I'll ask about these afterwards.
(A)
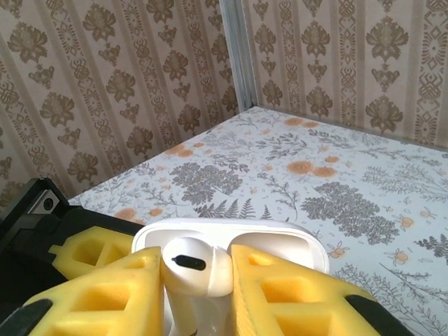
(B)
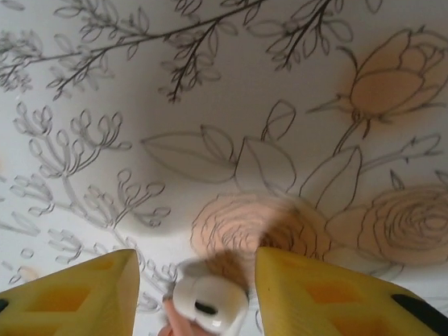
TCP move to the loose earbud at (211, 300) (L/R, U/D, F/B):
Right: 0.4 cm, down: 1.4 cm, back: 0.2 cm
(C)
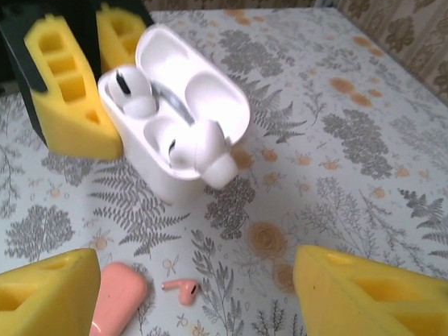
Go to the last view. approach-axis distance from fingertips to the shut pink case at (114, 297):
11.0 cm
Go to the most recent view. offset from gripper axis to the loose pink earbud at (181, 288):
Left: 1.0 cm, down: 16.1 cm
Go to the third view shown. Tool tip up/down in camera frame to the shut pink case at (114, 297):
Down
